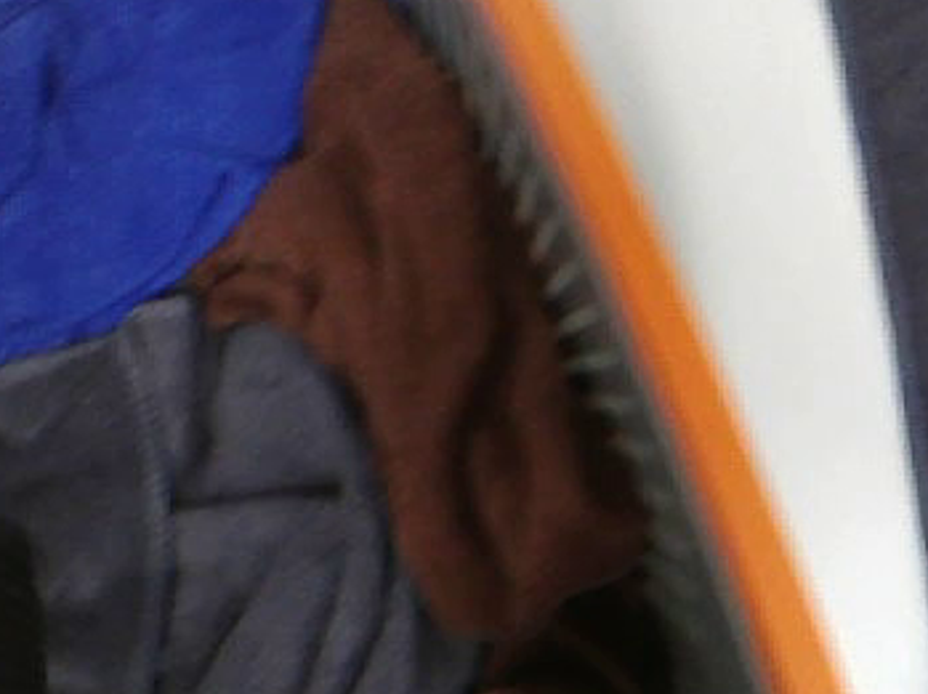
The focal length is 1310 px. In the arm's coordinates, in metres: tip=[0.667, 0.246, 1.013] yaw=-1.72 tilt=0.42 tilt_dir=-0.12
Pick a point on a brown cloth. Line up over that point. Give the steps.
Brown cloth: pixel (440, 376)
Spot straight below the gripper: (500, 440)
Error right in the image ≈ -0.015 m
Error up in the image ≈ 0.015 m
Image right, in the arm's axes = (cos(yaw), sin(yaw)) = (cos(-1.72), sin(-1.72)) = (-0.149, -0.989)
Image up, in the arm's axes = (-sin(yaw), cos(yaw)) = (0.989, -0.149)
Move = error right * image right + error up * image up = -0.015 * (-0.149, -0.989) + 0.015 * (0.989, -0.149) = (0.017, 0.013) m
Target = tip + move = (0.667, 0.246) + (0.017, 0.013) = (0.684, 0.259) m
Distance to move = sqrt(0.017^2 + 0.013^2) = 0.021 m
Already lined up (within 0.02 m)? 0.021 >= 0.02, so no
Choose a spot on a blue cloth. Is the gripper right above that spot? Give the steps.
Blue cloth: pixel (14, 136)
Spot straight below the gripper: (500, 440)
Error right in the image ≈ -0.134 m
Error up in the image ≈ 0.077 m
Image right, in the arm's axes = (cos(yaw), sin(yaw)) = (cos(-1.72), sin(-1.72)) = (-0.149, -0.989)
Image up, in the arm's axes = (-sin(yaw), cos(yaw)) = (0.989, -0.149)
Move = error right * image right + error up * image up = -0.134 * (-0.149, -0.989) + 0.077 * (0.989, -0.149) = (0.096, 0.121) m
Target = tip + move = (0.667, 0.246) + (0.096, 0.121) = (0.763, 0.367) m
Distance to move = sqrt(0.096^2 + 0.121^2) = 0.154 m
Lined up (within 0.02 m)? 0.154 >= 0.02, so no
